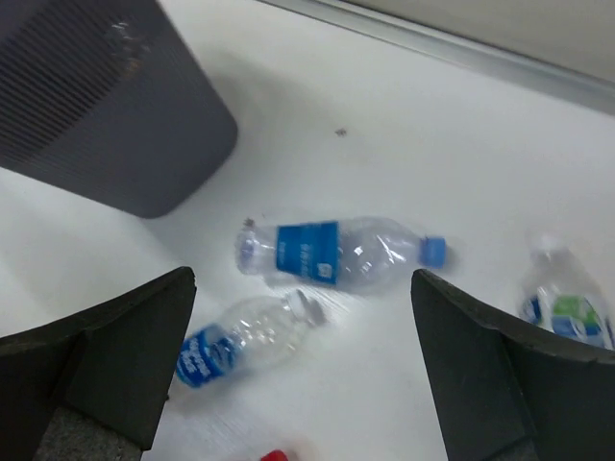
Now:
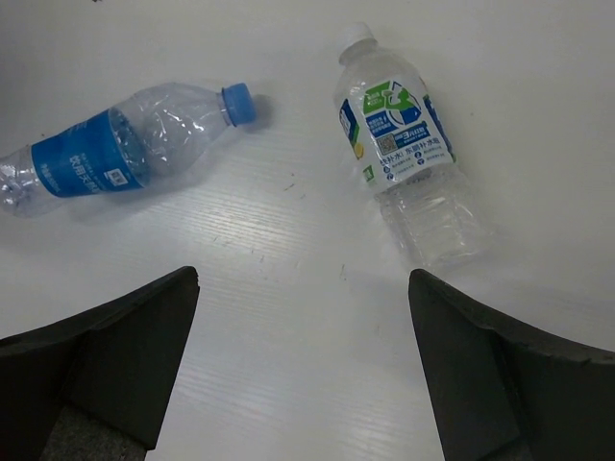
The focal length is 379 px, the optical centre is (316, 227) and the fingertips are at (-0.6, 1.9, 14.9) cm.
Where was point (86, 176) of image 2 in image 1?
[305, 260]
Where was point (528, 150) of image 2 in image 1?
out of view
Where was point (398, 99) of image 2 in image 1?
[584, 313]
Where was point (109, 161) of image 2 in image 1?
[326, 257]
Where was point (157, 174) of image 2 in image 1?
[349, 278]
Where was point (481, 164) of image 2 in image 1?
out of view
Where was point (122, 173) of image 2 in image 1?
[330, 268]
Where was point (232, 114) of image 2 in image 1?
[428, 258]
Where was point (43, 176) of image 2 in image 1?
[278, 249]
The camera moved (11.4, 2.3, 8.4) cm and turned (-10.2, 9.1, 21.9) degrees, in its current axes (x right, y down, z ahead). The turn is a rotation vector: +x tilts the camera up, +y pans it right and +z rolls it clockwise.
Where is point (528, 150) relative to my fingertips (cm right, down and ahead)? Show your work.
In image 1: out of view, so can't triangulate
Depth by eye ≈ 30.0 cm
Right of the camera ≈ 17.1 cm
Down from the camera ≈ -6.2 cm
From the fingertips = (right, down, depth) − fingertips = (17.1, -6.2, 30.0) − (-0.6, 1.9, 14.9) = (17.7, -8.1, 15.1) cm
Between the fingers? no
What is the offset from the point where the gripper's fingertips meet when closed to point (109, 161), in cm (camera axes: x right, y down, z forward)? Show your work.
In image 1: (326, 257)
Lens distortion: small
Corrected for the turn = (326, 257) rotated by (10.2, -9.1, -21.9) degrees = (265, 196)
Disparity in x = 265 − 109 = 156 px
Pixels from centre = 265 − 316 = -51 px
Depth = (focal length × move right − pixels from centre × move ahead) ÷ disparity = (379 × 11.4 − (-51) × 8.4) ÷ 156 = (4320.6 − (-428.4)) ÷ 156 = 4749 ÷ 156 = 30.4 cm
Right of the camera ≈ -16.8 cm
Down from the camera ≈ -5.4 cm
From the fingertips = (right, down, depth) − fingertips = (-16.8, -5.4, 30.4) − (-0.6, 1.9, 14.9) = (-16.2, -7.3, 15.5) cm
Between the fingers? no
